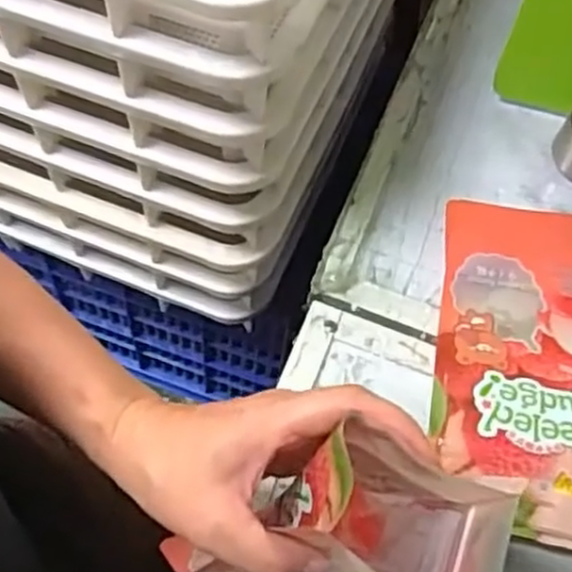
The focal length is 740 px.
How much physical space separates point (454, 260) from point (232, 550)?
0.342 m

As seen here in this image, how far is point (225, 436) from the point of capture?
0.360 m

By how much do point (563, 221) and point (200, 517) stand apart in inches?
17.25

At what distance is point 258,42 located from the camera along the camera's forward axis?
0.475 m

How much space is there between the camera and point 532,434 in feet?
1.751

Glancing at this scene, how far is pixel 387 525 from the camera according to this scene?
1.410ft

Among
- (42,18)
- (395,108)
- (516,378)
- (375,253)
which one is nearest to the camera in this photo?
(42,18)

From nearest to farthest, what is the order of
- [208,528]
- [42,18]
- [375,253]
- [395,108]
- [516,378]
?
1. [208,528]
2. [42,18]
3. [516,378]
4. [375,253]
5. [395,108]

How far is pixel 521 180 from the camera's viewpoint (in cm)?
67.8

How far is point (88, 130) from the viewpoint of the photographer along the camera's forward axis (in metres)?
0.593

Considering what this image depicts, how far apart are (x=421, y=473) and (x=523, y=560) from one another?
214 mm

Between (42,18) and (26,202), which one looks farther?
(26,202)

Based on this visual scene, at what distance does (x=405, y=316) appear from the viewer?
1.991 ft

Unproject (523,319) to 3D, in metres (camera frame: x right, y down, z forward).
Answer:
(0.185, 0.025, 0.594)

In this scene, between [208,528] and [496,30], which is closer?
[208,528]

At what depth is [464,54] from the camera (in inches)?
29.58

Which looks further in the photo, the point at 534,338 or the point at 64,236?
the point at 64,236

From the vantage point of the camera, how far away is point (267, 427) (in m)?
0.354

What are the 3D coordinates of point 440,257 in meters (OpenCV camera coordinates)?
(0.130, -0.025, 0.632)

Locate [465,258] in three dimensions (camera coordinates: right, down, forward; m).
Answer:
(0.147, -0.024, 0.615)

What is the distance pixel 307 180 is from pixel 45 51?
0.976 feet

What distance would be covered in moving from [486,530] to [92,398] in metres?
0.198

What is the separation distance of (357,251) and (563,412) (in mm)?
198
